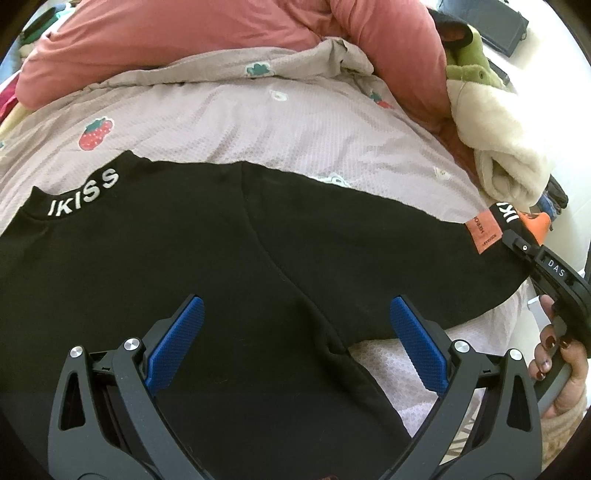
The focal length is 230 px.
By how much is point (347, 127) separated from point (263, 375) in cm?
30.5

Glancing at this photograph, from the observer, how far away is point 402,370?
5.30 inches

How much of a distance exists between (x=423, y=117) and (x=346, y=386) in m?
0.510

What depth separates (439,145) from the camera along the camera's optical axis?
33.4 cm

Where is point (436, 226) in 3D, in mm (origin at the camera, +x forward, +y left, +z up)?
(227, -163, 11)

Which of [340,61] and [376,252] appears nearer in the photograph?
[376,252]

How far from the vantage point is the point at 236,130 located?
0.234 m

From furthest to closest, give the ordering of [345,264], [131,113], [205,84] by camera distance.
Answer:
[205,84]
[131,113]
[345,264]

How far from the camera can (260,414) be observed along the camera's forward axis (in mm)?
106

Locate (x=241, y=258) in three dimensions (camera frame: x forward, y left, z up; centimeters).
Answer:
(15.5, 3.7, -1.6)

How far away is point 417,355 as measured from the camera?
0.075 metres

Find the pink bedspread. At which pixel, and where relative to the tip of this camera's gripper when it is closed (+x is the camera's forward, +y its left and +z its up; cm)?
[229,122], offset (10.9, 7.8, 17.0)

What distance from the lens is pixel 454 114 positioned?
0.947 ft

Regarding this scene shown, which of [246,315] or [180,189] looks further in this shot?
[180,189]

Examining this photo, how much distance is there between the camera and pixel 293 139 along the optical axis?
248 mm

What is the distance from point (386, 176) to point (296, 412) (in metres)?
0.254

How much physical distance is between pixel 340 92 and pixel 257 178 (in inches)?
11.48

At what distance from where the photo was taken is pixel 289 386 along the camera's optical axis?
12.0 centimetres
